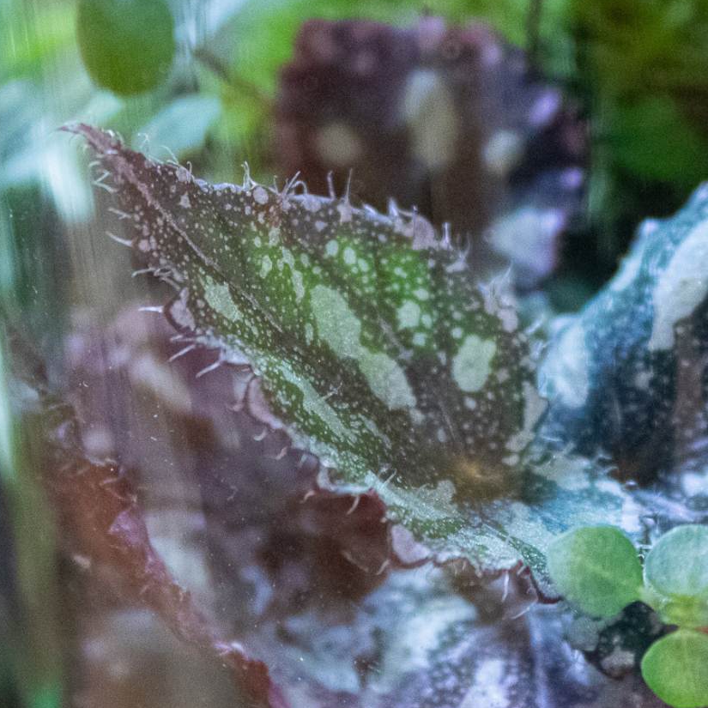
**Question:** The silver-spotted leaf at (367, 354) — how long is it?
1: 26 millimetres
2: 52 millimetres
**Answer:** 2

